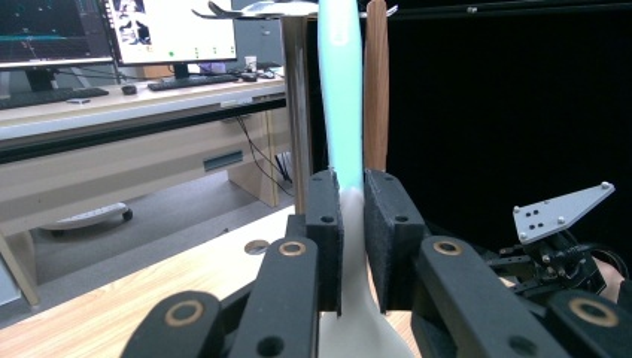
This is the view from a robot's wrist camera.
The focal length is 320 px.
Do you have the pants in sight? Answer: No
